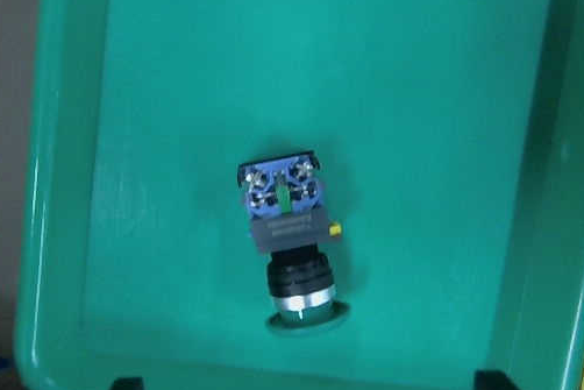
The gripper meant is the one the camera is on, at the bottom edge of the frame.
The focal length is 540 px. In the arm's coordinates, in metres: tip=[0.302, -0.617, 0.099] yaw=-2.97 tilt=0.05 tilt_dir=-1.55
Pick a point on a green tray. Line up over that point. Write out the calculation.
Green tray: at (444, 54)
Where the gripper would land: (292, 316)
Error right in the image: about 0.073 m
Error up in the image: about 0.112 m
Image right, in the arm's axes = (cos(yaw), sin(yaw)) = (cos(-2.97), sin(-2.97)) = (-0.985, -0.171)
Image up, in the arm's axes = (-sin(yaw), cos(yaw)) = (0.171, -0.985)
Move = error right * image right + error up * image up = 0.073 * (-0.985, -0.171) + 0.112 * (0.171, -0.985) = (-0.053, -0.123) m
New position = tip + move = (0.302, -0.617) + (-0.053, -0.123) = (0.249, -0.740) m
Distance to move = sqrt((-0.053)^2 + (-0.123)^2) = 0.134 m
Lined up before the move (within 0.02 m)? 0.134 >= 0.02, so no
